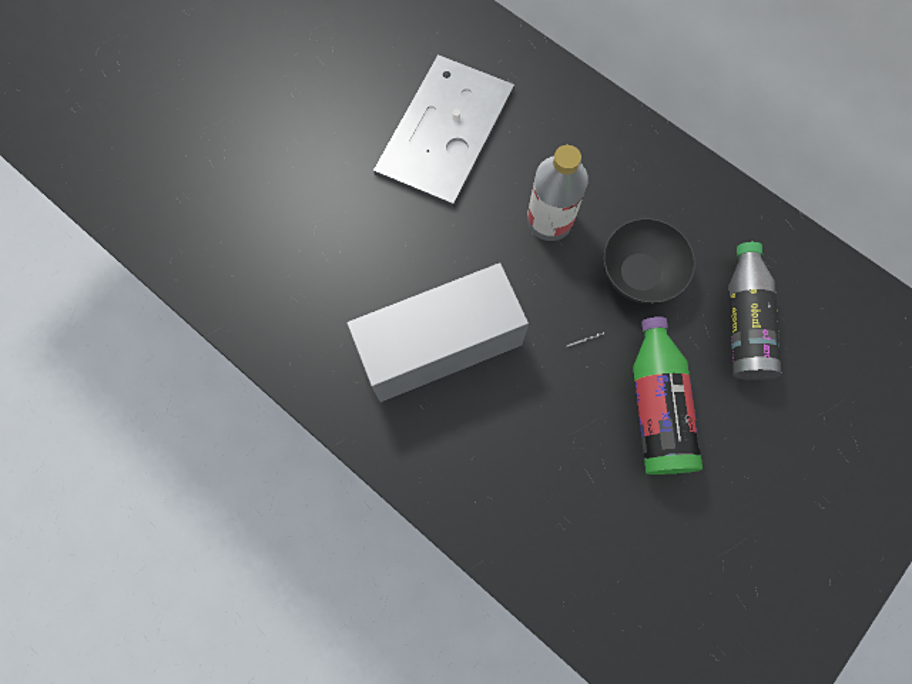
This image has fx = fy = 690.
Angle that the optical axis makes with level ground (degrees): 74
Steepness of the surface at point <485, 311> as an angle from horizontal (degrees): 0
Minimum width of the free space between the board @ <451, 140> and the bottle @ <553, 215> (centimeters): 9
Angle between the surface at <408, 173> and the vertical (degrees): 90
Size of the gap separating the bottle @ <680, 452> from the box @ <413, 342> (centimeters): 14
